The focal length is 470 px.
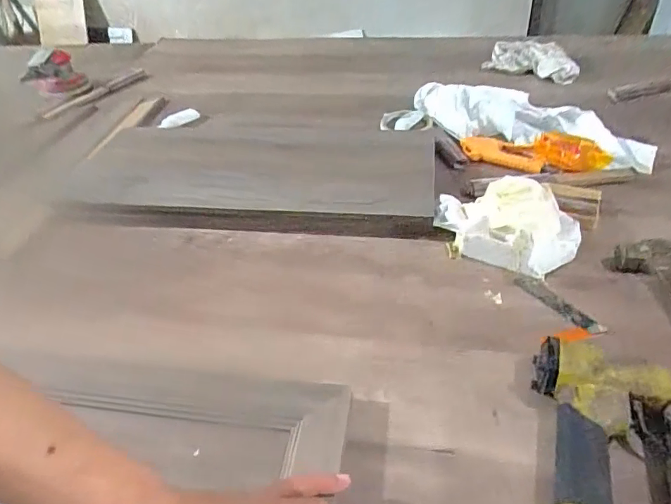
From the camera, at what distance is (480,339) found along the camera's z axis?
476 mm

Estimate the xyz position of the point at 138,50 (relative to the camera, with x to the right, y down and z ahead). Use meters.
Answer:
(-0.455, -0.463, 1.093)

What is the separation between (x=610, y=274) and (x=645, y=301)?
0.159ft

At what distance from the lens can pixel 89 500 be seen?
0.939ft

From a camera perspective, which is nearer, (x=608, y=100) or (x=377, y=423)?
(x=377, y=423)

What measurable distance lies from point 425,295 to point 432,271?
0.039m

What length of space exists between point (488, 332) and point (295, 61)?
35.07 inches

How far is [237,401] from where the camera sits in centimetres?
42.0

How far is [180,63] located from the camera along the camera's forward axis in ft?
3.443

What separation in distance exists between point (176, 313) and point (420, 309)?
0.901ft

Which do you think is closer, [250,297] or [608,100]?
[250,297]

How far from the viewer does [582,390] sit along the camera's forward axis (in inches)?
14.85

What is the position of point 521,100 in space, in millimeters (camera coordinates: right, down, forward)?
(293, -238, 744)

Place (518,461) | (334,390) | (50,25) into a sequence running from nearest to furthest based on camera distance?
1. (518,461)
2. (334,390)
3. (50,25)

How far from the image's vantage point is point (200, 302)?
0.547 metres

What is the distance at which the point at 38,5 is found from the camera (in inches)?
78.59

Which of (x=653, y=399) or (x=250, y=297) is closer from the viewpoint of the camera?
(x=653, y=399)

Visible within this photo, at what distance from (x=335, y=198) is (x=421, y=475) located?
34.8 cm

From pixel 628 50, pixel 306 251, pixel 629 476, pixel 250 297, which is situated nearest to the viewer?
pixel 629 476

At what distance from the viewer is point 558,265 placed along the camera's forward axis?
514 millimetres

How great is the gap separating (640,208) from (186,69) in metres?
0.882

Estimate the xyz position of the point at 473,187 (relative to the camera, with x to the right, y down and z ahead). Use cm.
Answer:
(19.1, -8.9, 65.6)

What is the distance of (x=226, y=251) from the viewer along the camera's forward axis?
24.49 inches
